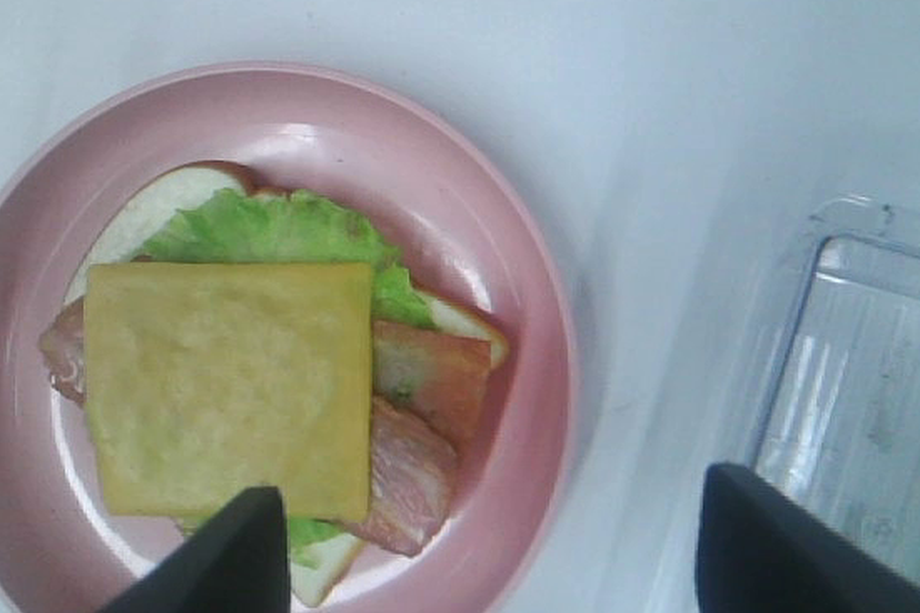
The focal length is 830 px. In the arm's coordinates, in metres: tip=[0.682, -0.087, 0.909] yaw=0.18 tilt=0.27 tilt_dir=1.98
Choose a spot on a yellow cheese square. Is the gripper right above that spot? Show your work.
Yellow cheese square: at (231, 373)
Where the gripper would land: (495, 375)
Gap right in the image ≈ -0.084 m
Gap up in the image ≈ -0.001 m
Image right, in the arm's axes = (cos(yaw), sin(yaw)) = (cos(0.18), sin(0.18)) = (0.984, 0.179)
Image up, in the arm's axes = (-sin(yaw), cos(yaw)) = (-0.179, 0.984)
Move = gap right · image right + gap up · image up = -0.084 · (0.984, 0.179) + (-0.001) · (-0.179, 0.984) = (-0.082, -0.016) m
Target = tip + move = (0.682, -0.087) + (-0.082, -0.016) = (0.600, -0.103) m
Length of the move = √((-0.082)² + (-0.016)²) = 0.084 m
Lined up (within 0.02 m)? 0.084 ≥ 0.02, so no
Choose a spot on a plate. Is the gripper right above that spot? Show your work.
Plate: at (331, 132)
Where the gripper would land: (495, 375)
Gap right in the image ≈ -0.056 m
Gap up in the image ≈ 0.076 m
Image right, in the arm's axes = (cos(yaw), sin(yaw)) = (cos(0.18), sin(0.18)) = (0.984, 0.179)
Image up, in the arm's axes = (-sin(yaw), cos(yaw)) = (-0.179, 0.984)
Move = gap right · image right + gap up · image up = -0.056 · (0.984, 0.179) + 0.076 · (-0.179, 0.984) = (-0.069, 0.065) m
Target = tip + move = (0.682, -0.087) + (-0.069, 0.065) = (0.613, -0.022) m
Length of the move = √((-0.069)² + 0.065²) = 0.095 m
Lined up (within 0.02 m)? 0.095 ≥ 0.02, so no
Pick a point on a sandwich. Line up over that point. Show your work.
Sandwich: at (241, 339)
Where the gripper would land: (495, 375)
Gap right in the image ≈ -0.080 m
Gap up in the image ≈ 0.009 m
Image right, in the arm's axes = (cos(yaw), sin(yaw)) = (cos(0.18), sin(0.18)) = (0.984, 0.179)
Image up, in the arm's axes = (-sin(yaw), cos(yaw)) = (-0.179, 0.984)
Move = gap right · image right + gap up · image up = -0.080 · (0.984, 0.179) + 0.009 · (-0.179, 0.984) = (-0.080, -0.005) m
Target = tip + move = (0.682, -0.087) + (-0.080, -0.005) = (0.602, -0.092) m
Length of the move = √((-0.080)² + (-0.005)²) = 0.080 m
Lined up already (within 0.02 m)? 0.080 ≥ 0.02, so no
